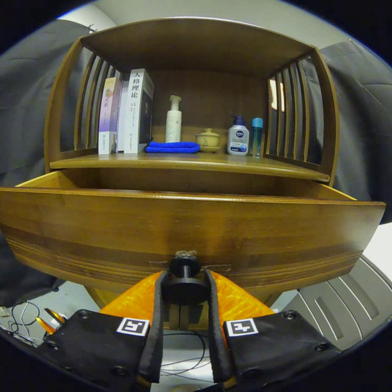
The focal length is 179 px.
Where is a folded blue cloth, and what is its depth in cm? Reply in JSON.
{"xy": [172, 147], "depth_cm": 42.1}
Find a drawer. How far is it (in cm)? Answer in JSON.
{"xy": [187, 234], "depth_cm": 13.4}
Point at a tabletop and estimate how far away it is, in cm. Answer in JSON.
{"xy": [191, 162], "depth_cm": 25.8}
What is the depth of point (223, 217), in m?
0.130
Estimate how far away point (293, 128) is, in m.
0.366
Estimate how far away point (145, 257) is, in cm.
14.2
